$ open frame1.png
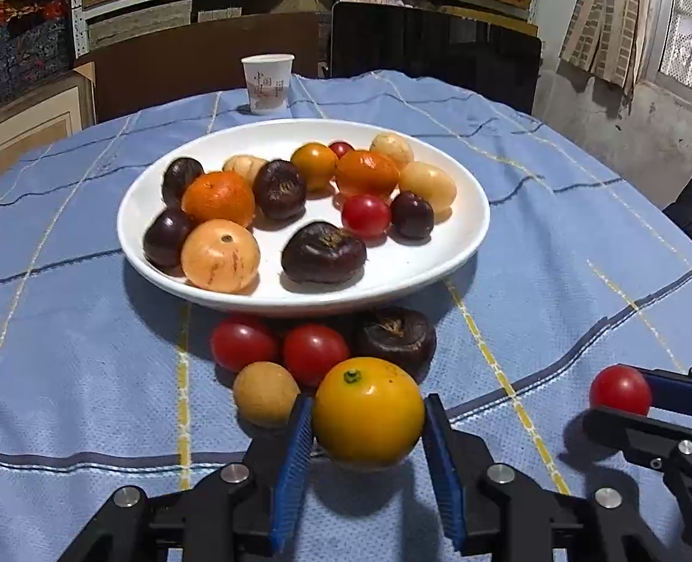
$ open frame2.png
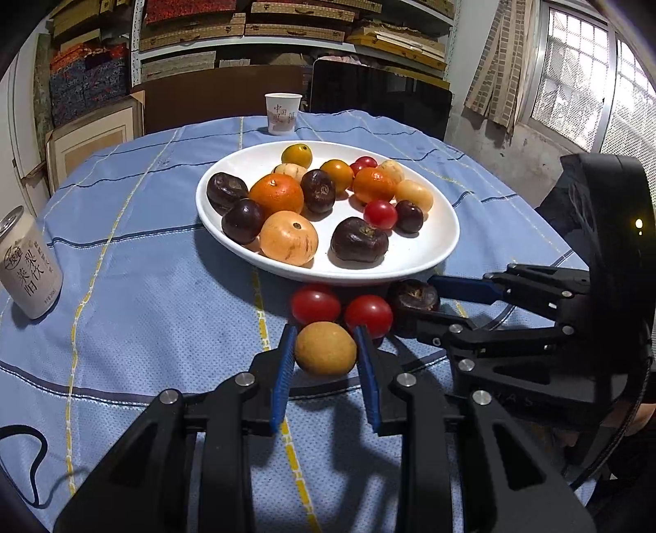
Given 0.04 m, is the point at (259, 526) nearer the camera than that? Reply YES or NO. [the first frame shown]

NO.

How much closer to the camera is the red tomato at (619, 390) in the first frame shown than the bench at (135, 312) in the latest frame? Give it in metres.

0.029 m.

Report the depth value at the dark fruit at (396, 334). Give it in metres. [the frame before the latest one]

0.164 m.

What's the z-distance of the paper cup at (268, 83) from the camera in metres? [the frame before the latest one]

0.440 m.

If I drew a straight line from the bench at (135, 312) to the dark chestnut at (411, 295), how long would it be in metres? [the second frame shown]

0.200 m.

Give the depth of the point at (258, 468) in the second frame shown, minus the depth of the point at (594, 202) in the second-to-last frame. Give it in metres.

-0.235 m.

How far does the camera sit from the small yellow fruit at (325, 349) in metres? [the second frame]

0.103 m.

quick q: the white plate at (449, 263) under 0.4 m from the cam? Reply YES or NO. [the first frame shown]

YES.

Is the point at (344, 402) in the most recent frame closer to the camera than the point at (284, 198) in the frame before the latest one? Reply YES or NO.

YES.

